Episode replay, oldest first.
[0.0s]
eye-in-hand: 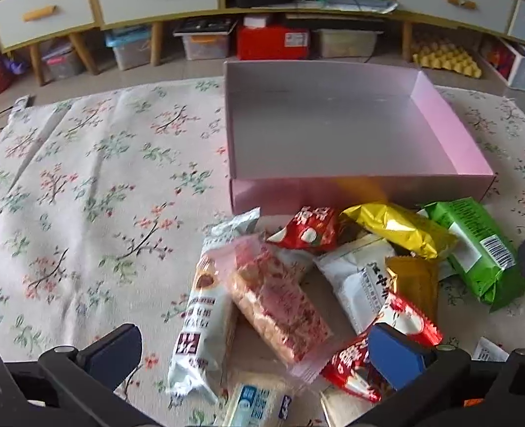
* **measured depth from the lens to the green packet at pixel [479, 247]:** 24.8 centimetres
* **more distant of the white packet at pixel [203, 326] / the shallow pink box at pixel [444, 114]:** the shallow pink box
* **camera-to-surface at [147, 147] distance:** 36.7 centimetres
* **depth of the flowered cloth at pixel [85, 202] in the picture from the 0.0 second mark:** 31.5 centimetres
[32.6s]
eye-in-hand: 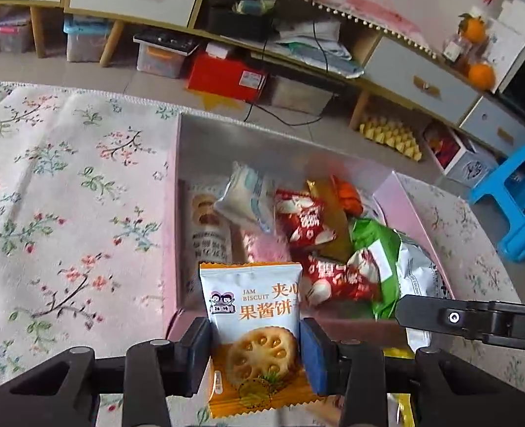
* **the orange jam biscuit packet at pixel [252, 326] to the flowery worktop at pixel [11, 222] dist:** 20.2 centimetres
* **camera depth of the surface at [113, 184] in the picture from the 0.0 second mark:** 33.4 centimetres
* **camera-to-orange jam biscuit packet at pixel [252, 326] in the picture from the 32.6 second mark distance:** 13.9 centimetres
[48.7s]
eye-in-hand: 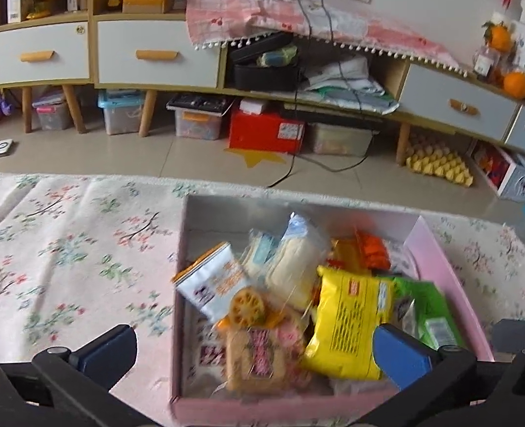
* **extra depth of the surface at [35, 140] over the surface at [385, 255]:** 69.0 centimetres
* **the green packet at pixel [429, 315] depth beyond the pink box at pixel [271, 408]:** 6.5 centimetres
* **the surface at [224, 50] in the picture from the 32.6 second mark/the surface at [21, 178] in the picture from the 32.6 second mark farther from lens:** the surface at [224, 50] in the picture from the 32.6 second mark
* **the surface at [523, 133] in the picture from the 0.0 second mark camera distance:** 41.8 centimetres
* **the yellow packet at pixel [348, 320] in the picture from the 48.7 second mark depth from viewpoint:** 23.1 centimetres
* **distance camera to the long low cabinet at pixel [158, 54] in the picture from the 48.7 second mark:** 92.2 centimetres
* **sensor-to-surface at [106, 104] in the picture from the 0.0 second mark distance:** 42.1 centimetres
